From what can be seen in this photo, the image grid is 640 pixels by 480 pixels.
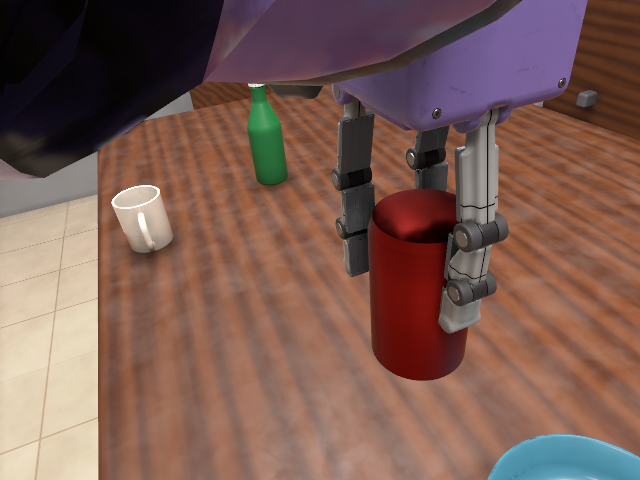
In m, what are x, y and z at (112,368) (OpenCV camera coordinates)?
(-0.267, 0.166, 0.577)

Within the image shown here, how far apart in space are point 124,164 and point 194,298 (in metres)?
0.609

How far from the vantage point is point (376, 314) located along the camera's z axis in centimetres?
28.9

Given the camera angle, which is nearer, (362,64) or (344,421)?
(362,64)

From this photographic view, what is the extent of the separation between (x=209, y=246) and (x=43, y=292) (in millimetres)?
1619

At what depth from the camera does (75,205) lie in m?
2.679

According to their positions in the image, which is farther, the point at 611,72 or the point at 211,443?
the point at 611,72

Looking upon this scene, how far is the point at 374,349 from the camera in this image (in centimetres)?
31.5

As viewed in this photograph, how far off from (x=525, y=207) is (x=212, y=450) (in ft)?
2.119

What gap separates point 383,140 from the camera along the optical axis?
1104mm

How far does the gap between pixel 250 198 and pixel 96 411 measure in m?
1.023

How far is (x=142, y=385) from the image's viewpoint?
1.806ft

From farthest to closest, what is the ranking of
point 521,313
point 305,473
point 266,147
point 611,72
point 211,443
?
1. point 611,72
2. point 266,147
3. point 521,313
4. point 211,443
5. point 305,473

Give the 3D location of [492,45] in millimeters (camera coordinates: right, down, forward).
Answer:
(64, -72, 166)

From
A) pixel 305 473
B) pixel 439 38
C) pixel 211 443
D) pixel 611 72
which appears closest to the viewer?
pixel 439 38

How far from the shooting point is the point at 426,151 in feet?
0.931

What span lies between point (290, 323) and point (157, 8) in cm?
60.0

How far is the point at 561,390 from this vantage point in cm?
49.3

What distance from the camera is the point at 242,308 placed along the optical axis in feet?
2.129

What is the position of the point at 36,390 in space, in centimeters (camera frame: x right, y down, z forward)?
(-98.2, 52.1, 155.2)

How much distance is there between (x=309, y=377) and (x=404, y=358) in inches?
10.72

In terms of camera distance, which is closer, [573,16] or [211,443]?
[573,16]

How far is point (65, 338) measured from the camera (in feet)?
5.746
